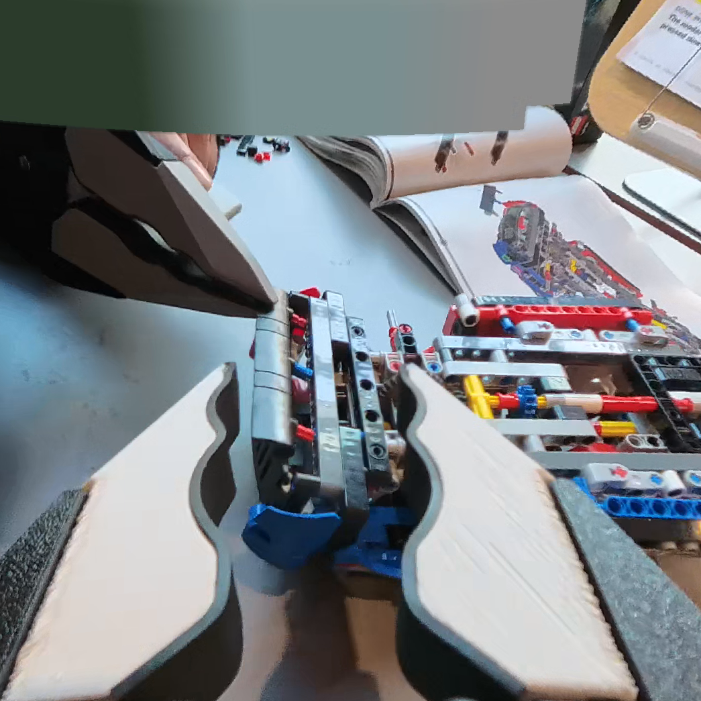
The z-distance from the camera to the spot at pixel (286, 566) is 176 millimeters.
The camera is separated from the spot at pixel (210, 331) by 319 millimeters.
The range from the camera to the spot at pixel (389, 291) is 379 millimeters.
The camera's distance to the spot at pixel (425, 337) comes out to 348 millimeters.
